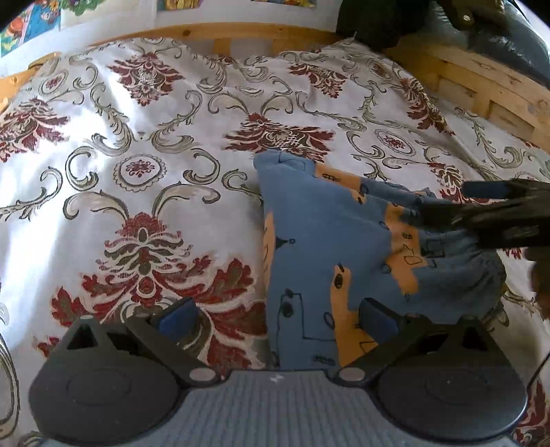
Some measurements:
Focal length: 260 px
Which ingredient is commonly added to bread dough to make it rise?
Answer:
Yeast
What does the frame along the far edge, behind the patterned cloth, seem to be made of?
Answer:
Wood
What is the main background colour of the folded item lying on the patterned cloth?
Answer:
It is mainly a greyish blue.
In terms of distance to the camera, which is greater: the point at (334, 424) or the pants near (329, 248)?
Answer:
pants near (329, 248)
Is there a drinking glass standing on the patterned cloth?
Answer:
No, there isn't
